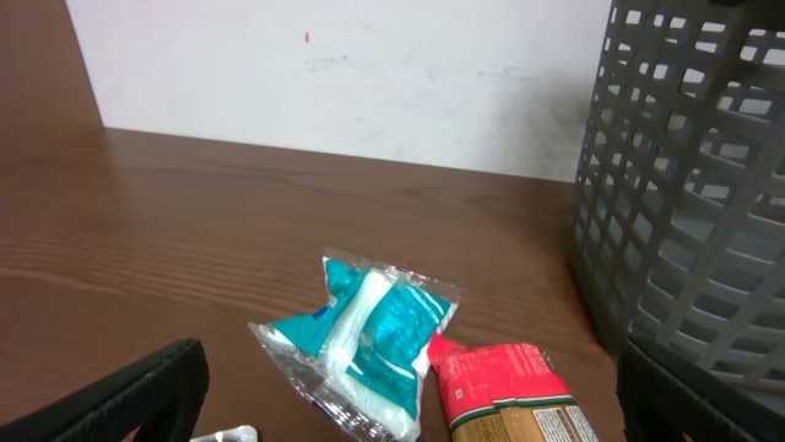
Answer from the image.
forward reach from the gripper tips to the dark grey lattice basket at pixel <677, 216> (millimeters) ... 135
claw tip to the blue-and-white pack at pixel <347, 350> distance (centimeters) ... 14
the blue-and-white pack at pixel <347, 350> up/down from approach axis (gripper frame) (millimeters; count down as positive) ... 95
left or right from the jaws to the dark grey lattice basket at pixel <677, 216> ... right
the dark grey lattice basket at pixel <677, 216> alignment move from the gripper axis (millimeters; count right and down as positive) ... 162, 25
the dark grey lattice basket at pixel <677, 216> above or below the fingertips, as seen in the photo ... above
